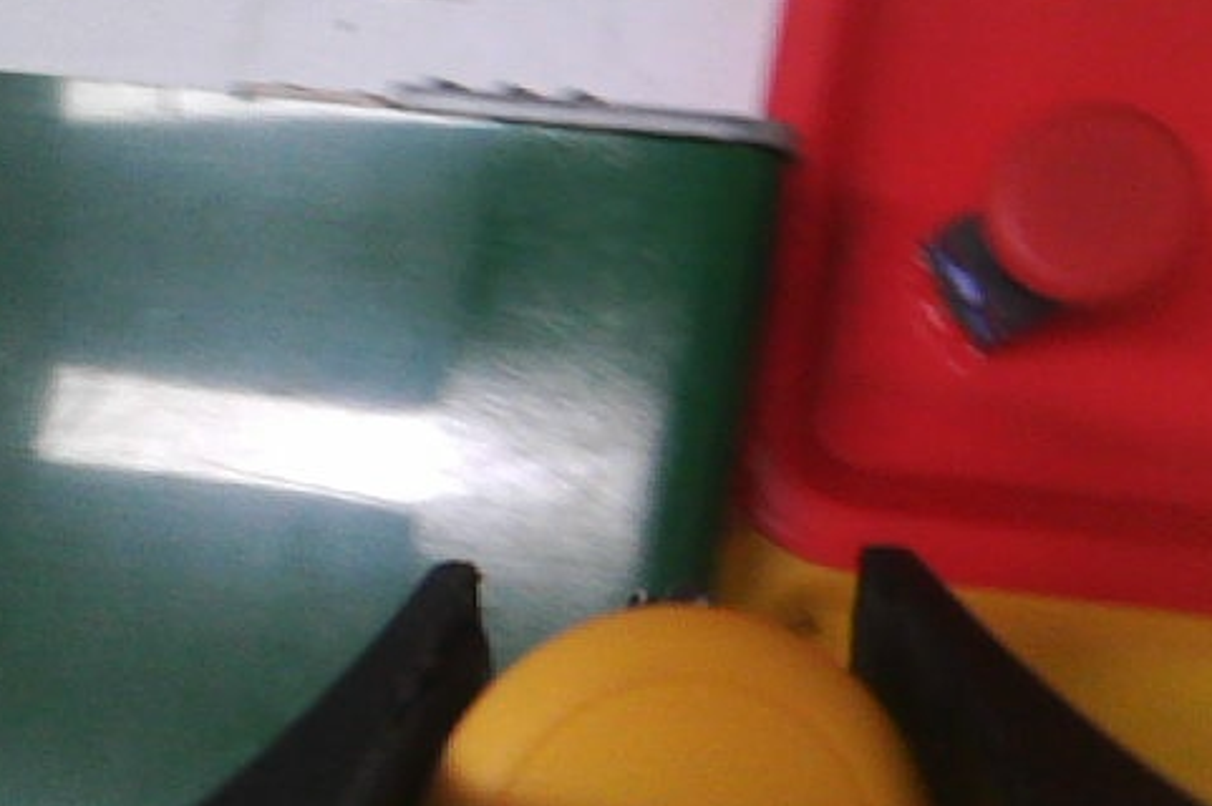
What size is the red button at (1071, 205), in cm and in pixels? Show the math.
Real span ≈ 3.6 cm
Opposite edges: (989, 205), (1203, 205)
Span in pixels = 1203 − 989 = 214 px
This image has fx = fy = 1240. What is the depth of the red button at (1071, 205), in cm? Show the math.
Distance = focal length × real span / span in pixels = 1240 × 3.6 / 214 = 20.9 cm
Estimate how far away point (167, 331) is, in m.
0.239
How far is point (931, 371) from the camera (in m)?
0.289
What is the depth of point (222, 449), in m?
0.235
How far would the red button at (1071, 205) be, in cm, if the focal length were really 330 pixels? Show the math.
Distance = focal length × real span / span in pixels = 330 × 3.6 / 214 = 5.6 cm
